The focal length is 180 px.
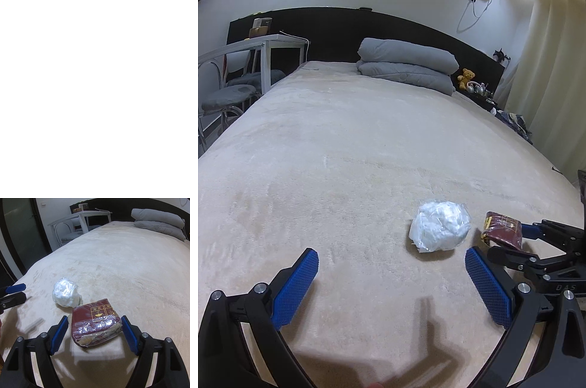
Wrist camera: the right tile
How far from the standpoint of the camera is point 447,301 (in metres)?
0.144

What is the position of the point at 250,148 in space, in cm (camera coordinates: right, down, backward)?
(-21.2, -7.0, -21.0)

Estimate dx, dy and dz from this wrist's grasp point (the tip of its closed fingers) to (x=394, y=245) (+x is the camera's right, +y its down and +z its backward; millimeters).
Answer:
(1, 11, -46)

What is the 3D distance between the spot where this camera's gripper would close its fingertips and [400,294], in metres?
0.049

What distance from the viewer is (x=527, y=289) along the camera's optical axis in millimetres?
60

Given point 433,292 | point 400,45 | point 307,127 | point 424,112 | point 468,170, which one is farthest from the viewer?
point 400,45

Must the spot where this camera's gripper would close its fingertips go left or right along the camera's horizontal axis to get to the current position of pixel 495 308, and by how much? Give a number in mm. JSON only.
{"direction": "right", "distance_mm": 49}

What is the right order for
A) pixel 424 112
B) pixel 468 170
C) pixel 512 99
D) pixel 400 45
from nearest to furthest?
pixel 468 170
pixel 424 112
pixel 400 45
pixel 512 99

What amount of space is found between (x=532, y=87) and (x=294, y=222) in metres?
2.134

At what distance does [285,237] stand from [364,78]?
982mm

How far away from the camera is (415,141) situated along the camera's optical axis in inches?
13.67

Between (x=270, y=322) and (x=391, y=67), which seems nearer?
(x=270, y=322)

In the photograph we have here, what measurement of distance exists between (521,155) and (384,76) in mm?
872

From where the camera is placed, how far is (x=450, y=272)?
168 millimetres

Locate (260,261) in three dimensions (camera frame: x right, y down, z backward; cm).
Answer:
(-11.4, 5.8, -12.2)

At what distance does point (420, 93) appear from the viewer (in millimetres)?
803

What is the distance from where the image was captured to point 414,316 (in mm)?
128

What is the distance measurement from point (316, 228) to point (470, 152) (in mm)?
362

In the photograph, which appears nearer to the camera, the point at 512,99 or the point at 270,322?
the point at 270,322

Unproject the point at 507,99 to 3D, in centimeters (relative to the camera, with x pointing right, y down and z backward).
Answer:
(126.0, -104.7, -152.7)

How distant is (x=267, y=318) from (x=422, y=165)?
0.895ft

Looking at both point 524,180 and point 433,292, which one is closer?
point 433,292

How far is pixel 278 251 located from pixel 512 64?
2.584 meters

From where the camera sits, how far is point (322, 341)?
0.094 m

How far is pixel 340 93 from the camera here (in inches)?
20.13

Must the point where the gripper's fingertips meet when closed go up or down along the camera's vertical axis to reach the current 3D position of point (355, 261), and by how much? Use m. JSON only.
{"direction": "down", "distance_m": 0.021}

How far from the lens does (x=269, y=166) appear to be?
19.3 cm
